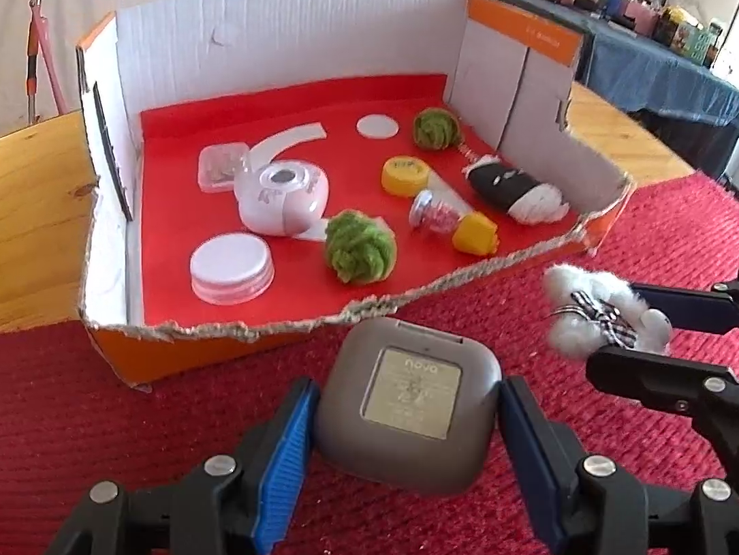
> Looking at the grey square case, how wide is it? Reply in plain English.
The real width of the grey square case is roughly 1.8 inches.
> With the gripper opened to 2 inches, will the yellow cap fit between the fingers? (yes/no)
Yes.
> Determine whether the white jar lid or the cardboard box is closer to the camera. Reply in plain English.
Between the cardboard box and the white jar lid, the nearer to the camera turns out to be the white jar lid.
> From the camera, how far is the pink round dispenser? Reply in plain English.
The pink round dispenser appears at a camera distance of 7.8 inches.
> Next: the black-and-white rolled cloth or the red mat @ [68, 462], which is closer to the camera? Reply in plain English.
In the depth comparison of the black-and-white rolled cloth and the red mat, the closer one is the red mat.
